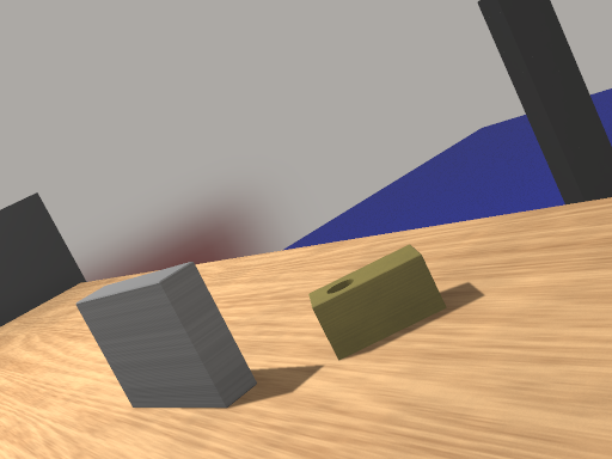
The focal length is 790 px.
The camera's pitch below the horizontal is 9°.
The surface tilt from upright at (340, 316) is 0°.
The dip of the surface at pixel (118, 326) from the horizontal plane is 90°.
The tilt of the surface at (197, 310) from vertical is 0°.
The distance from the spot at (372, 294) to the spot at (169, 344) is 125 millimeters.
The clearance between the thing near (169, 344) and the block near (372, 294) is 50 millimeters.
